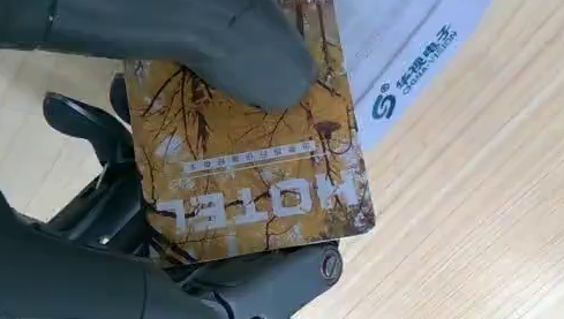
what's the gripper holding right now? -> a hotel card with a tree picture
If I'm looking through this camera, how far away is the surface at 461,30? Tell me briefly. -> 154 mm from the camera.
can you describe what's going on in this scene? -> a dark grey robotic hand is gripping a hotel card printed with bare branches on a golden yellow background, and its lettering is upside down. behind it is a flat white item with a china-vision logo, and underneath is a light wood-grain surface.
Under 86 mm from the camera, the surface at 12,63? -> nope
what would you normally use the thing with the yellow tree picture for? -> unlocking a hotel room
closest to cam between the card @ 243,131 and the surface at 20,197? Tell me briefly. -> It looks like the card @ 243,131 is nearer.
Identify the one closer to the camera: the surface at 435,118 or the surface at 549,248. Tell me briefly. -> The surface at 435,118, I think.
